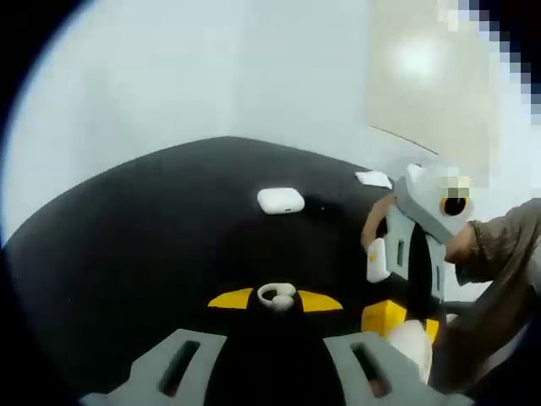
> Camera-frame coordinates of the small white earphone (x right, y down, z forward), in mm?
[1, 60, 114]
